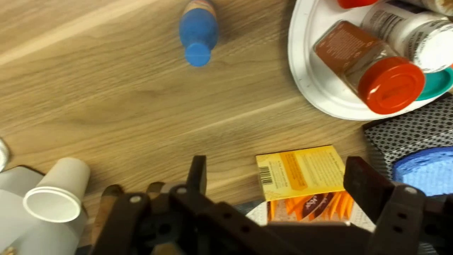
### Please identify which of the barcode @ (x=264, y=172) and the blue cap @ (x=197, y=50) is nearest the camera. Format: JSON
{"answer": "blue cap"}

### Tell me the width of the blue cap @ (x=197, y=50) in the real world. Measure in centimetres. Format: JSON
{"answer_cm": 1.6}

### what depth is the red cap @ (x=392, y=80) at
Measure in centimetres. Format: JSON
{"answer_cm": 19.0}

